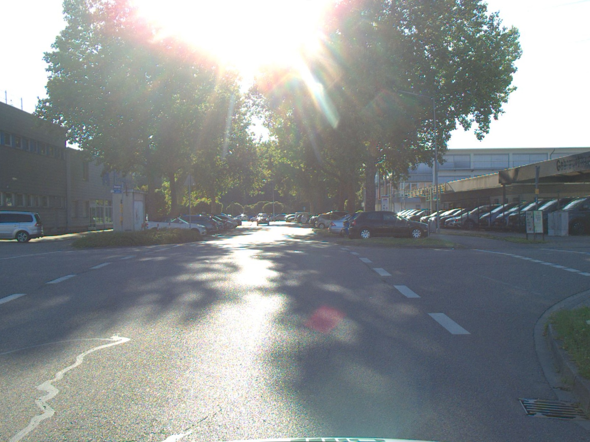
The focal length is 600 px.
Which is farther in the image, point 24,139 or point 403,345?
point 24,139

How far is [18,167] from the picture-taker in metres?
43.1

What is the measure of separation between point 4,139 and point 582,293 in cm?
4003

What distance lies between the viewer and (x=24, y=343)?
7.46m

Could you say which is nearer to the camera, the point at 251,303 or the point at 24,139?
the point at 251,303

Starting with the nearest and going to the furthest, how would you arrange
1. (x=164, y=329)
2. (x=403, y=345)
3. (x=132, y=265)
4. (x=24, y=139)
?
(x=403, y=345), (x=164, y=329), (x=132, y=265), (x=24, y=139)

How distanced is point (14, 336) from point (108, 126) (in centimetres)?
3941

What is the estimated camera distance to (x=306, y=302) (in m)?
10.1

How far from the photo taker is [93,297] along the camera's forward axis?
11.1 meters

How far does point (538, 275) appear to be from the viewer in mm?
13520

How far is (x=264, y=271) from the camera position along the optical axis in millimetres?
14360

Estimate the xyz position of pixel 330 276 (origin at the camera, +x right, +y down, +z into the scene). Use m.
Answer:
(0.80, 1.20, 13.49)

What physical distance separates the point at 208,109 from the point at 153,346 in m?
40.0

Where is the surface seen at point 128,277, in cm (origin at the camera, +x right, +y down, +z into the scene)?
(-382, 125, 1380)

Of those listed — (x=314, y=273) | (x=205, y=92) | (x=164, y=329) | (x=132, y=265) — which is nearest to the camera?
(x=164, y=329)

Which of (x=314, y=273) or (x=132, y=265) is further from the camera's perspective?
(x=132, y=265)

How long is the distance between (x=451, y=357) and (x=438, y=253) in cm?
1400

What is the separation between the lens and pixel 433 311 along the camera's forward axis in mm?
9333

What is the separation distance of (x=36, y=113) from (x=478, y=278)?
34.0 metres

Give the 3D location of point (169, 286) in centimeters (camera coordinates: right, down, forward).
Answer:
(-258, 128, 1233)

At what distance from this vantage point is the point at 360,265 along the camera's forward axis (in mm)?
15919

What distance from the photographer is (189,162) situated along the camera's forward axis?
53986mm

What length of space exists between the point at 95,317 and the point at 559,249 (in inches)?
693
